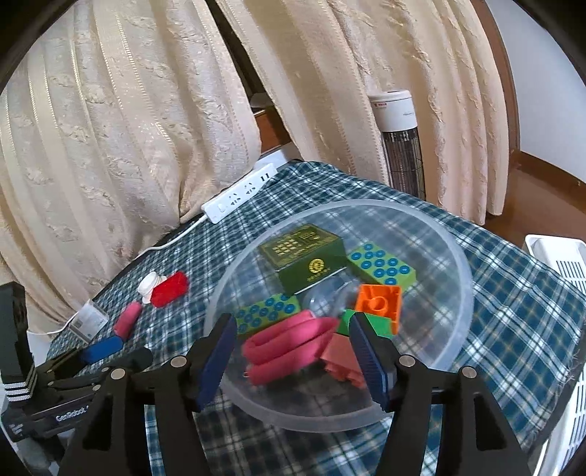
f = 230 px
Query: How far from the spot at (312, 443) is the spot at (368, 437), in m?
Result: 0.036
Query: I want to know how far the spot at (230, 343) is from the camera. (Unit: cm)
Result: 10.3
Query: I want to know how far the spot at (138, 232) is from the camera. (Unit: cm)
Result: 47.0
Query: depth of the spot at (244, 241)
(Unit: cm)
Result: 33.6
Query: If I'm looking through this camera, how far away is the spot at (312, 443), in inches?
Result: 4.3
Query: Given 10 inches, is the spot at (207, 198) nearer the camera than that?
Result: no
